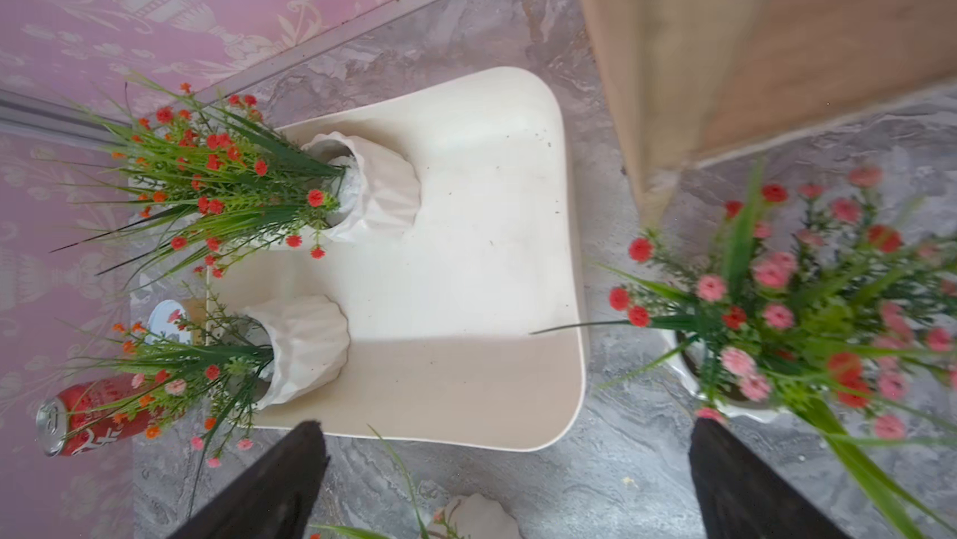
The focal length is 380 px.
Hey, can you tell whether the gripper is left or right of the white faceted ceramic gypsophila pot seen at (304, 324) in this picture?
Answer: right
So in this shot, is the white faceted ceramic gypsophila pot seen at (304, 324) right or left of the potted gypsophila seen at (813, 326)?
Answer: left
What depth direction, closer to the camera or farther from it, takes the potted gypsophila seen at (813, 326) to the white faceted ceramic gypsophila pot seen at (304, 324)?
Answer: farther
